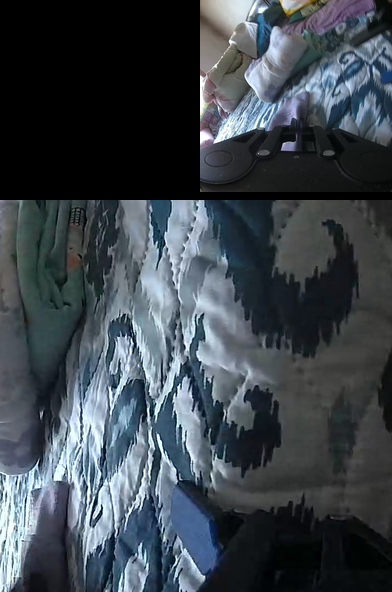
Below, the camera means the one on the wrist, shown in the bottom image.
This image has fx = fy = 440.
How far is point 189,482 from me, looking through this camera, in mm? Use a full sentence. Point 189,482 lies at roughly 130 millimetres from the camera.
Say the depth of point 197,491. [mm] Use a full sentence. In camera coordinates, point 197,491 has a depth of 122 millimetres.
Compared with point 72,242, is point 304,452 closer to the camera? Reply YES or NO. YES
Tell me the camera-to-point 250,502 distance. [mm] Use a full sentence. Measured from the camera, point 250,502 is 113 millimetres away.
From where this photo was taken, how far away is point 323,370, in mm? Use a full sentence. The camera is separated from point 323,370 by 101 millimetres.
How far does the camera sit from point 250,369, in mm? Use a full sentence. The z-distance from the camera to point 250,369 is 114 millimetres.
